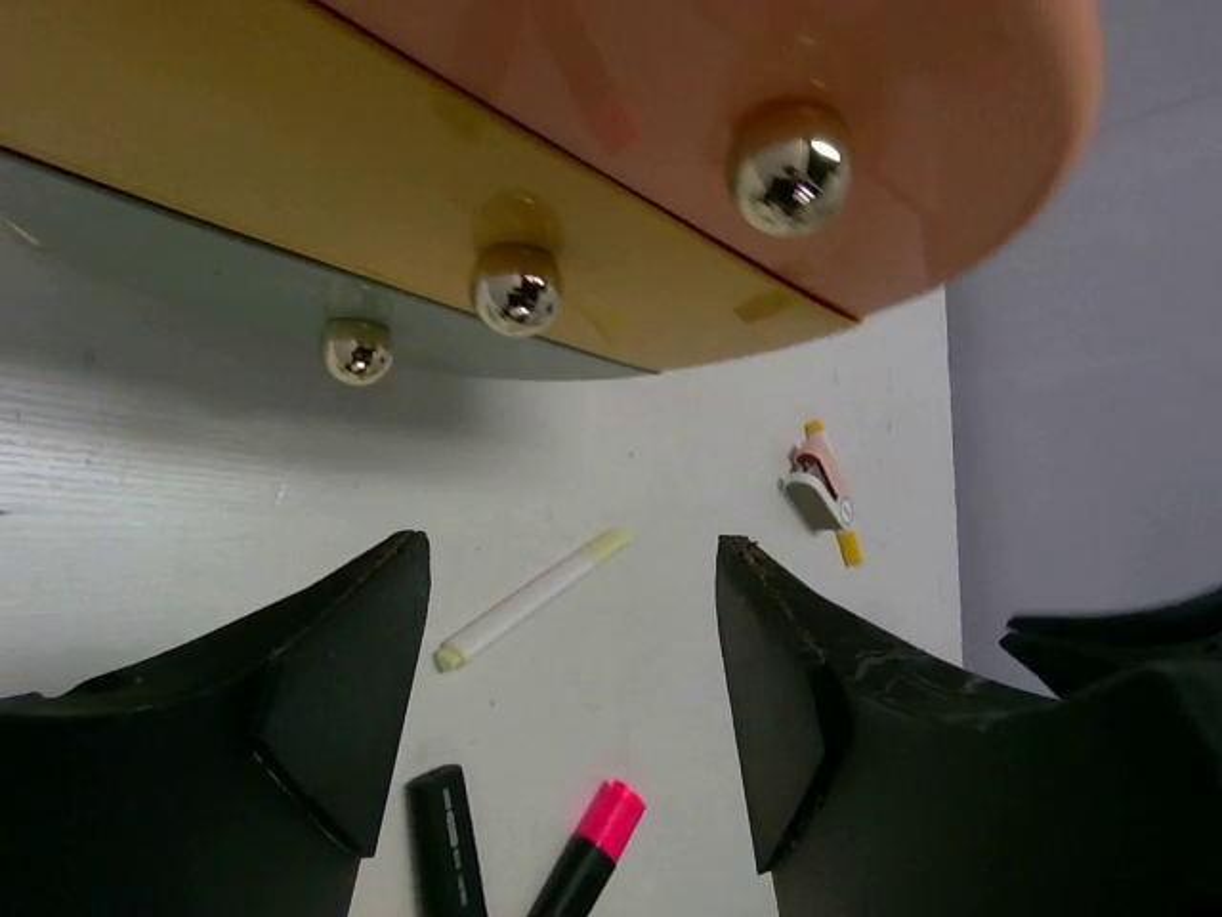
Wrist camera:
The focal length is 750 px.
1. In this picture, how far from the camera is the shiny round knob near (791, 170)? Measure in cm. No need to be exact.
around 13 cm
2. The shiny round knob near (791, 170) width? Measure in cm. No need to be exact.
around 2 cm
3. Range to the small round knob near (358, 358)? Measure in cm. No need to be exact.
around 23 cm
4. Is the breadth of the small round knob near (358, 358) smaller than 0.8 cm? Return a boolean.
false
